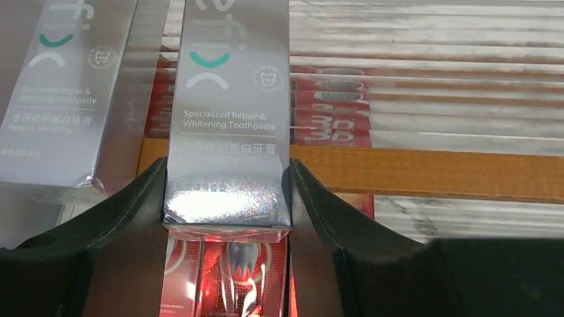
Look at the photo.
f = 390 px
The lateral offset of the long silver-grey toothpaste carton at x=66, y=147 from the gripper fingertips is 6 cm left.
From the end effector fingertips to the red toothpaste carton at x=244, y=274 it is 13 cm.
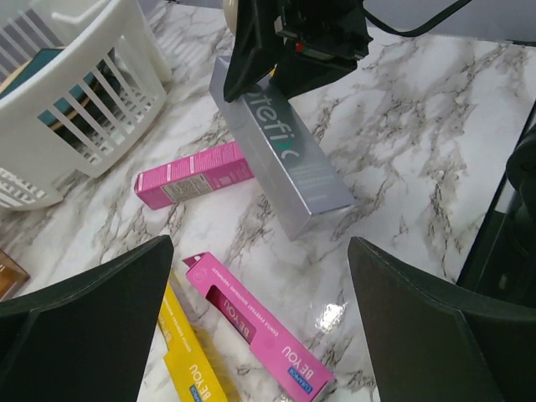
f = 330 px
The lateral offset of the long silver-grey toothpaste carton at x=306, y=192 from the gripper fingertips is 3 cm right.
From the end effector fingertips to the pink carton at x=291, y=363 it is 15 cm.
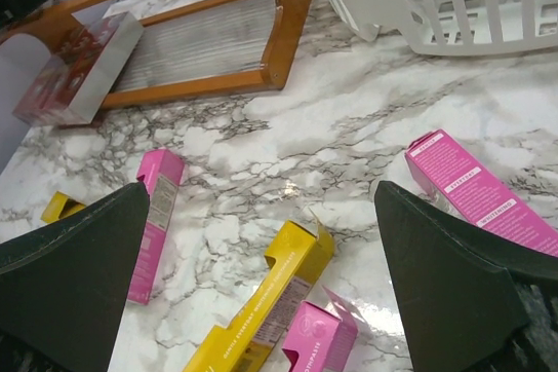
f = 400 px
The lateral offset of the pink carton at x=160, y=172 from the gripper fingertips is 12 cm left.
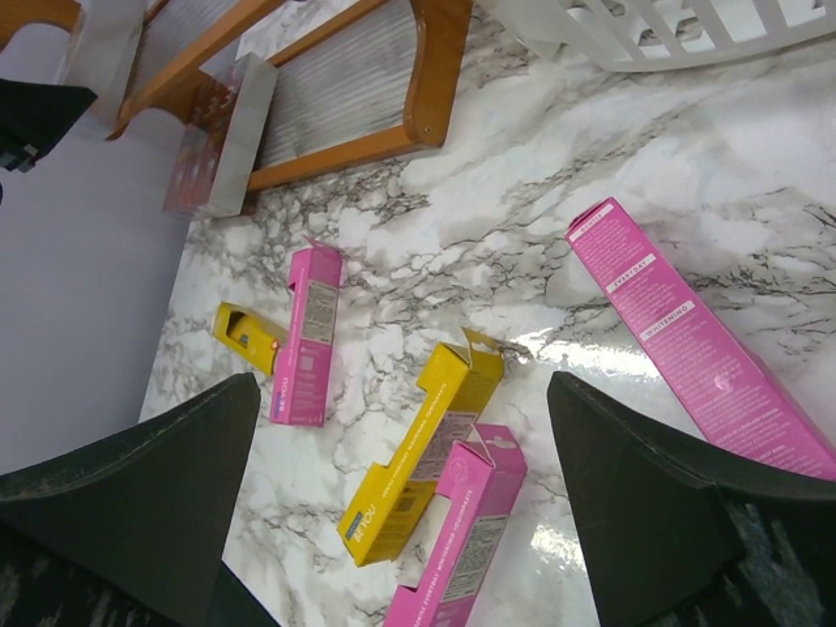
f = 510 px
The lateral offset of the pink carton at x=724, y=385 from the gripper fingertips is 13 cm right.
